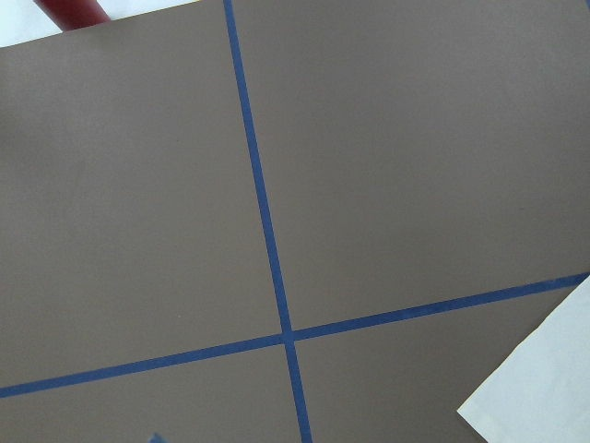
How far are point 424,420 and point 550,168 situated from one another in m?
0.283

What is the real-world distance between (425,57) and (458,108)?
0.069 metres

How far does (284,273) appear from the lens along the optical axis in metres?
0.441

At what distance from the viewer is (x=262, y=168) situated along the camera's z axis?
1.524 feet

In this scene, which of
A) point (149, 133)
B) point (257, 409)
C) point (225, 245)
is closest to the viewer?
point (257, 409)

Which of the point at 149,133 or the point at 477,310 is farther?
the point at 149,133

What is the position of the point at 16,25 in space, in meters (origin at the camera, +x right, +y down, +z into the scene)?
(-0.374, -0.266, 0.569)

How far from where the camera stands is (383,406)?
0.409 meters

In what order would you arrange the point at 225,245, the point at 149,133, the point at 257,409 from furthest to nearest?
the point at 149,133 → the point at 225,245 → the point at 257,409

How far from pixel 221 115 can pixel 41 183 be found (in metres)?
0.215

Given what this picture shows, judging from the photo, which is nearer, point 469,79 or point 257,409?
point 257,409

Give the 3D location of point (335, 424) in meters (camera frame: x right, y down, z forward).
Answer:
(0.038, 0.191, 0.409)

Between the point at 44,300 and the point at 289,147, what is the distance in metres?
0.307

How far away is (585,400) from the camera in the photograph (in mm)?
396

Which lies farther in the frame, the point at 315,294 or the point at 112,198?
the point at 112,198

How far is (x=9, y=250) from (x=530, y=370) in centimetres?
55.0

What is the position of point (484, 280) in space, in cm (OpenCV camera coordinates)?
(18.7, 5.6, 42.4)

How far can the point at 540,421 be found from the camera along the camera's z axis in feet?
1.297

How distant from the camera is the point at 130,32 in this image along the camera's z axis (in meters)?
0.510

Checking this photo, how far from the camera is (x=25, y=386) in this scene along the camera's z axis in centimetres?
43.7

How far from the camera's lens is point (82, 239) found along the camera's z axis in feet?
1.521

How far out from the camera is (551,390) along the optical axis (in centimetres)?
40.0

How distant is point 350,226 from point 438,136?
0.136 m
